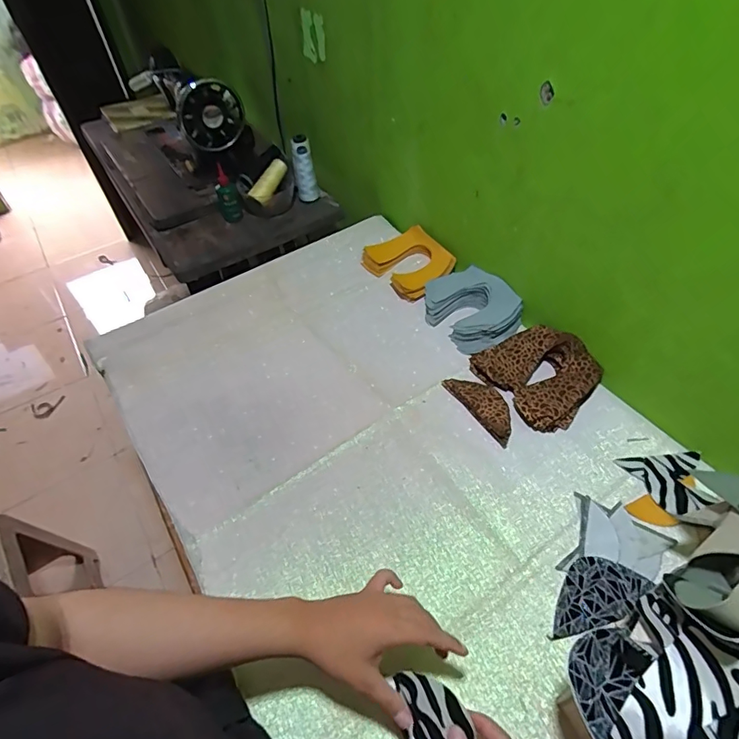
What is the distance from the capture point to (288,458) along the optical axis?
0.646 meters

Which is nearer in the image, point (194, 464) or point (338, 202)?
point (194, 464)

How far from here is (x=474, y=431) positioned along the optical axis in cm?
65.1

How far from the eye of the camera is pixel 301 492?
0.612 metres

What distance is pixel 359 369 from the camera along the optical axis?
0.750 metres

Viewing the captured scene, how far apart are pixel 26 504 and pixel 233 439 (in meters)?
1.143

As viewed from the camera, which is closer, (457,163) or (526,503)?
(526,503)

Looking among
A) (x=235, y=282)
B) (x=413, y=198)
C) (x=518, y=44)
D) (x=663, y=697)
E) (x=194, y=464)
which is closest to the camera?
(x=663, y=697)

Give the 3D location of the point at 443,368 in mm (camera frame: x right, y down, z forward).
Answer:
(113, -2, 729)

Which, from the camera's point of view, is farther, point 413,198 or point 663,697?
point 413,198

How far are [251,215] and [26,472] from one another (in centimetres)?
114.6

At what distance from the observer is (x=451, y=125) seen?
32.23 inches

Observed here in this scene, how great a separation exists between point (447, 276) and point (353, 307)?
0.567ft

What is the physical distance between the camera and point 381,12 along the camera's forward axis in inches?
29.82

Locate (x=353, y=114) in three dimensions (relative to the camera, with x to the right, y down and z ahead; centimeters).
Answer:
(-3.3, -52.8, 98.0)

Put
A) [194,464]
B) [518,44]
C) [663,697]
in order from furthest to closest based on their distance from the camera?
[194,464]
[518,44]
[663,697]

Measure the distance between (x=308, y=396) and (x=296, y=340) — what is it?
0.414ft

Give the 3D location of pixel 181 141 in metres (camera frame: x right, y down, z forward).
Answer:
(-0.473, -0.574, 1.192)

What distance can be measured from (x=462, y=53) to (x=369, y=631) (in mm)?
749

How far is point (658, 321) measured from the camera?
1.976 feet

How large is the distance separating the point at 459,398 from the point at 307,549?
0.292 metres

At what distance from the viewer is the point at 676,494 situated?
0.573m

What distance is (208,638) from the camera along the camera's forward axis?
0.380 meters
